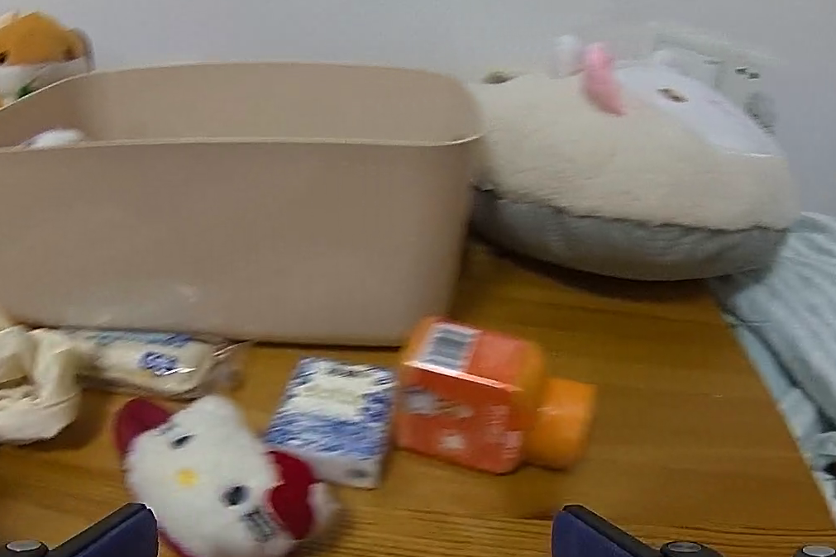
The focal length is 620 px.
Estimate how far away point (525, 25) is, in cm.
52.3
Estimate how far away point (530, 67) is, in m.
0.549
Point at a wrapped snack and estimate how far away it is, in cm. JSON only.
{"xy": [155, 359], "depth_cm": 28.0}
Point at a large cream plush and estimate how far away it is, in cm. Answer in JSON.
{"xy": [631, 178], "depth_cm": 31.6}
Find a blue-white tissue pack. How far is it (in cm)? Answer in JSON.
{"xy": [337, 421], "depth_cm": 25.4}
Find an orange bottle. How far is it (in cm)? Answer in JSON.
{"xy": [482, 405], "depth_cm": 23.5}
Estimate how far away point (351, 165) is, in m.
0.248
